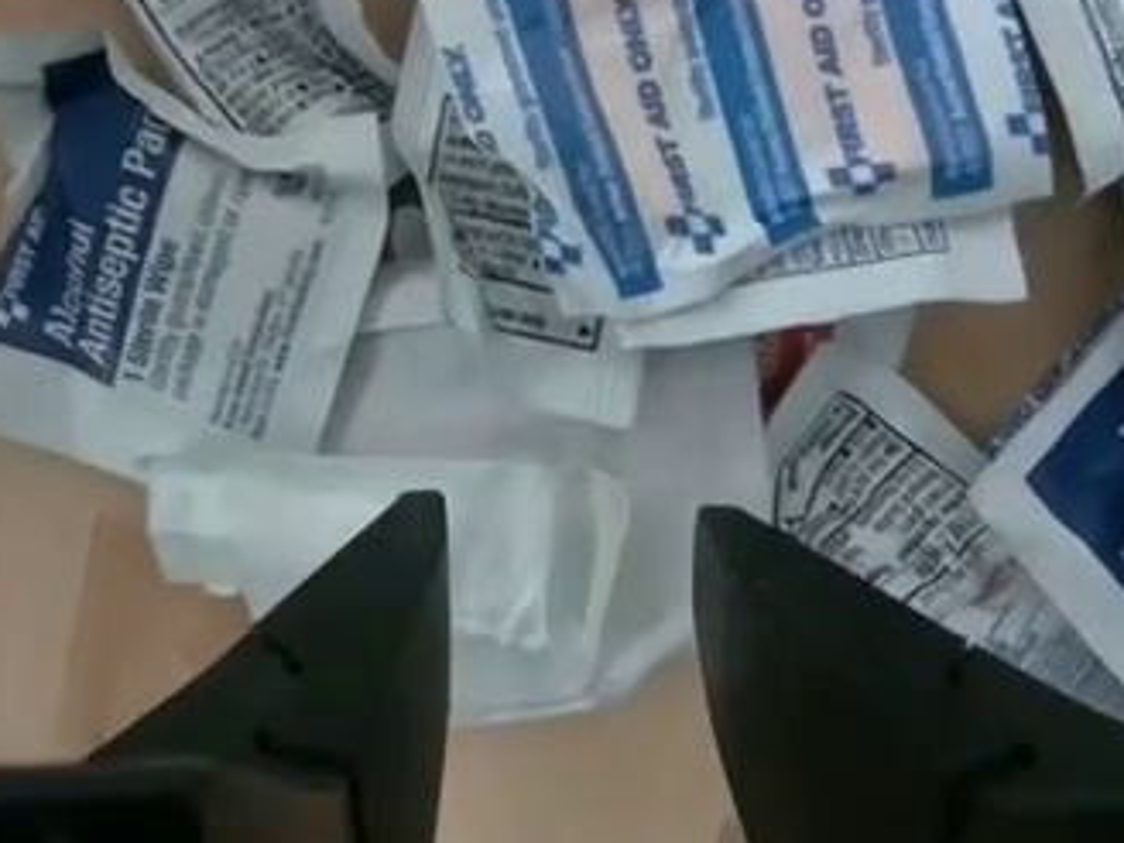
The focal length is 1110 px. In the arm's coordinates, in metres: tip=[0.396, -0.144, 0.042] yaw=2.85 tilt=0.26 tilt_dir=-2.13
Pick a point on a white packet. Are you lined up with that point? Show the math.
White packet: pixel (529, 498)
Going straight down, the gripper lands at: (561, 509)
Gap right in the image ~ -0.003 m
Gap up in the image ~ 0.001 m
Image right, in the arm's axes = (cos(yaw), sin(yaw)) = (cos(2.85), sin(2.85)) = (-0.958, 0.287)
Image up, in the arm's axes = (-sin(yaw), cos(yaw)) = (-0.287, -0.958)
Move = gap right * image right + gap up * image up = -0.003 * (-0.958, 0.287) + 0.001 * (-0.287, -0.958) = (0.003, -0.002) m
Goal = tip + move = (0.396, -0.144) + (0.003, -0.002) = (0.399, -0.146) m
Distance to move = sqrt(0.003**2 + (-0.002)**2) = 0.004 m
Lined up (within 0.02 m)? 0.004 < 0.02, so yes
